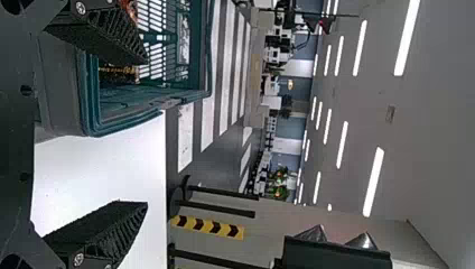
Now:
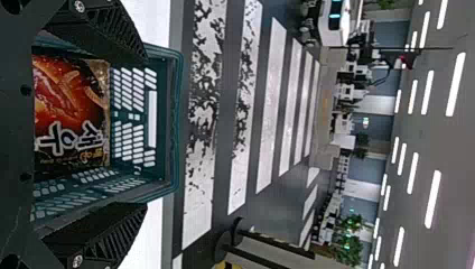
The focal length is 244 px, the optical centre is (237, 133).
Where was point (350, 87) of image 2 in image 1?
[276, 51]
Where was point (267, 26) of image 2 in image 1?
out of view
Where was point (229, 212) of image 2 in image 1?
[178, 170]
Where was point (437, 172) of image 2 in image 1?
[345, 122]
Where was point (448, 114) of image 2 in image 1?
[354, 75]
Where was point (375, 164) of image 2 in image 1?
[298, 122]
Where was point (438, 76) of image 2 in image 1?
[347, 41]
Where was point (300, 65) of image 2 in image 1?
[234, 26]
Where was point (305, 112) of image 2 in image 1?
[239, 74]
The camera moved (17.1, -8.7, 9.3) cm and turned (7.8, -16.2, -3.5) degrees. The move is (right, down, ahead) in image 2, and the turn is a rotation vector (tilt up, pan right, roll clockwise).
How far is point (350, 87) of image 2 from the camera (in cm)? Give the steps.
Same point in image 1: (276, 51)
Lens distortion: small
Corrected for the turn = (276, 51) rotated by (-7.8, 16.2, 3.5) degrees = (354, 86)
Shift in x = 354 - 350 = 4 px, too small to triangulate
Estimated depth ~ 812.6 cm
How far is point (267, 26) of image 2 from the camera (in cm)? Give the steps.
Same point in image 1: out of view, so can't triangulate
Estimated depth ~ 279.3 cm
